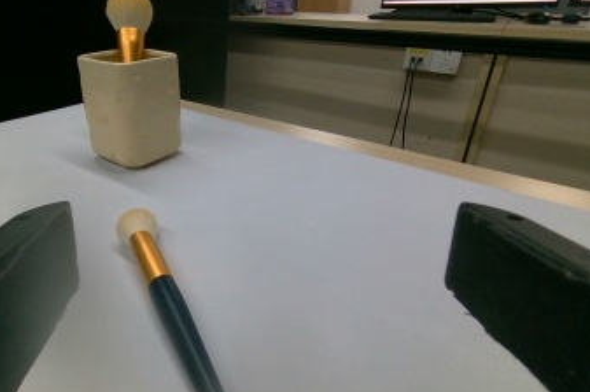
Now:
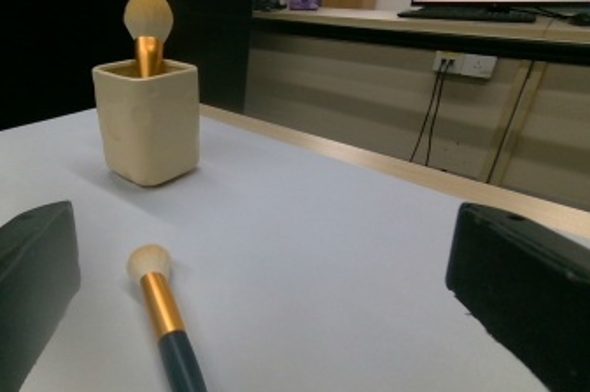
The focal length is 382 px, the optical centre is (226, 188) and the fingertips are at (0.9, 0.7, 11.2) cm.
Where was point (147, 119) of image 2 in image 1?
[131, 101]
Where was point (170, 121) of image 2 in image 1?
[153, 104]
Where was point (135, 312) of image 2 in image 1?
[126, 270]
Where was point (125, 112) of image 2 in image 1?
[109, 95]
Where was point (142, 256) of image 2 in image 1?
[130, 218]
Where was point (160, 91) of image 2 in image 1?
[142, 75]
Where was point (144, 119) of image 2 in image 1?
[128, 101]
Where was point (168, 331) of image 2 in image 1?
[157, 276]
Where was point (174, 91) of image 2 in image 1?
[155, 75]
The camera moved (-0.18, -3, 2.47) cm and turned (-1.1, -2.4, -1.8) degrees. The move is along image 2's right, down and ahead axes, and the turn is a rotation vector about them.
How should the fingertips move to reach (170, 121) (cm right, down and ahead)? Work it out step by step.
Match in image 1: (153, 104)
Lens distortion: small
Without the rotation = (153, 104) rotated by (1.1, 2.4, 1.8) degrees = (172, 95)
Disparity in y = 95 - 121 = -26 px
Pixels from centre = 95 - 188 = -93 px
Depth = (focal length * move down - pixels from centre * move ahead) / disparity = (382 * (-3) - (-93) * 2.47) / (-26) = (-1146 - (-229.71)) / (-26) = -916.29 / (-26) = 35.2 cm
Right of the camera = (x - centre x) * depth / focal length = (170 - 226) * 35.2 / 382 = -5.2 cm
Down from the camera = (y - centre y) * depth / focal length = (121 - 188) * 35.2 / 382 = -6.2 cm
Offset = (right, down, depth) - fingertips = (-5.2, -6.2, 35.2) - (0.9, 0.7, 11.2) = (-6.1, -6.9, 24.0) cm
Between the fingers? no
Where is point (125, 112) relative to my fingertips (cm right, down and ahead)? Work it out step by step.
Match in image 1: (109, 95)
Lens distortion: small
Without the rotation = (109, 95) rotated by (1.1, 2.4, 1.8) degrees = (129, 85)
Disparity in y = 85 - 112 = -27 px
Pixels from centre = 85 - 188 = -103 px
Depth = (focal length * move down - pixels from centre * move ahead) / disparity = (382 * (-3) - (-103) * 2.47) / (-27) = (-1146 - (-254.41)) / (-27) = -891.59 / (-27) = 33.0 cm
Right of the camera = (x - centre x) * depth / focal length = (125 - 226) * 33.0 / 382 = -8.7 cm
Down from the camera = (y - centre y) * depth / focal length = (112 - 188) * 33.0 / 382 = -6.6 cm
Offset = (right, down, depth) - fingertips = (-8.7, -6.6, 33.0) - (0.9, 0.7, 11.2) = (-9.6, -7.3, 21.8) cm
Between the fingers? no
